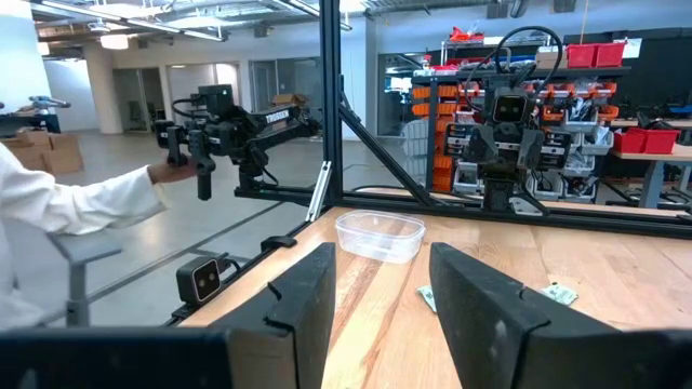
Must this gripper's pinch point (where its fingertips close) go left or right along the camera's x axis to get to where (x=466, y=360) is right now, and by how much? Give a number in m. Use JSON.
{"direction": "right", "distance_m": 0.017}

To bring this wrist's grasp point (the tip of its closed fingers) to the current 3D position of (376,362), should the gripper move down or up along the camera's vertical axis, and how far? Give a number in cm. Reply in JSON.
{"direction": "down", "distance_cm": 14.3}

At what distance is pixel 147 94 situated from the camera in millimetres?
5423

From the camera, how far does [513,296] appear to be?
0.070 meters

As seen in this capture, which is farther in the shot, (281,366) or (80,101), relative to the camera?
(80,101)

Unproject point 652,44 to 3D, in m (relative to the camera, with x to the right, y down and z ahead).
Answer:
(3.071, -1.536, 3.493)

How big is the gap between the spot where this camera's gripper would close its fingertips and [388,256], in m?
0.442

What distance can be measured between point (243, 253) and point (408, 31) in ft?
16.866

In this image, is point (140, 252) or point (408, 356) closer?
point (408, 356)

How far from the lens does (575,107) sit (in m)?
1.936

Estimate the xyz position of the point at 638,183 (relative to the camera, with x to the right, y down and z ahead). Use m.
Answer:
(2.667, -0.127, 3.174)

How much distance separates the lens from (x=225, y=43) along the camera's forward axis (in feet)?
17.439

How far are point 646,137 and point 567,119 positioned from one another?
1.274ft

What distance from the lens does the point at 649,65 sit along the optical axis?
347.3cm

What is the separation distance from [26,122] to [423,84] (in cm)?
470.3

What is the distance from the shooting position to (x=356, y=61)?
510.6 centimetres

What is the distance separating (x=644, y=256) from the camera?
1.788 feet

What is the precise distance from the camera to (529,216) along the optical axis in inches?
26.89

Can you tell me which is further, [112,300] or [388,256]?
[112,300]

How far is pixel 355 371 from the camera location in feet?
1.080

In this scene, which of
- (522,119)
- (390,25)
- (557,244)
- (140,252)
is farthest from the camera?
(390,25)

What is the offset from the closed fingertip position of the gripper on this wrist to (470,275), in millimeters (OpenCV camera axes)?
(18, 0, -28)

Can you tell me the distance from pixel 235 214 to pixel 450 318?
3310mm

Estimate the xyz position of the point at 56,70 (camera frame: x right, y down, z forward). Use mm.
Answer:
(-4304, -1865, 5106)

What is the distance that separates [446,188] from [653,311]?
2.255 m

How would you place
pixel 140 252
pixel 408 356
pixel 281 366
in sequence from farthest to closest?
1. pixel 140 252
2. pixel 408 356
3. pixel 281 366

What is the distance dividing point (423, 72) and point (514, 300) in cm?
270.3
